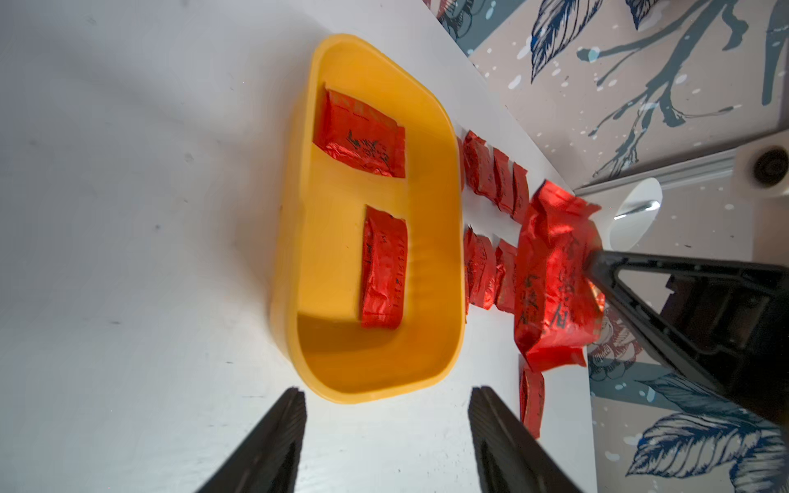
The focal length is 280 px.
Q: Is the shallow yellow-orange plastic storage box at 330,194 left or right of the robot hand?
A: left
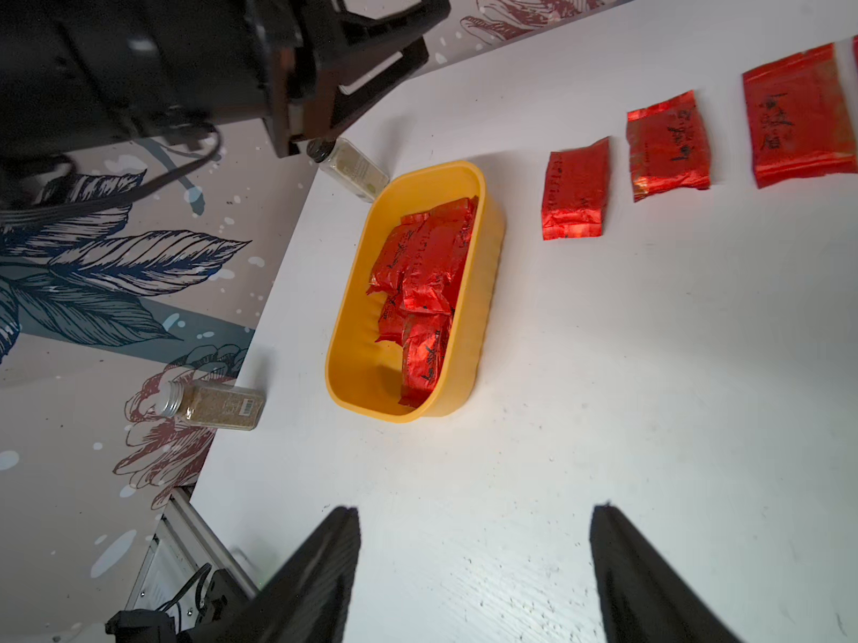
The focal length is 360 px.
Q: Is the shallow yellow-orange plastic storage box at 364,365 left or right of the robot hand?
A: left
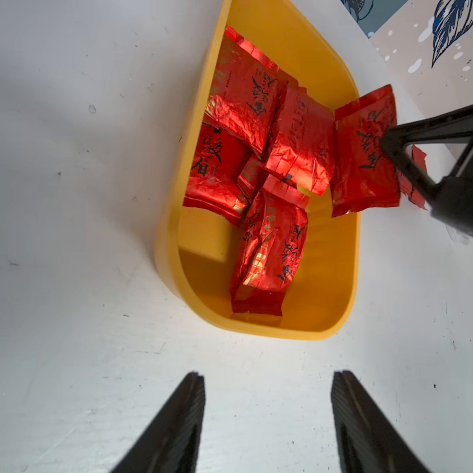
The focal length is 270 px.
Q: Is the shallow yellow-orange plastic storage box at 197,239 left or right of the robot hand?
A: left
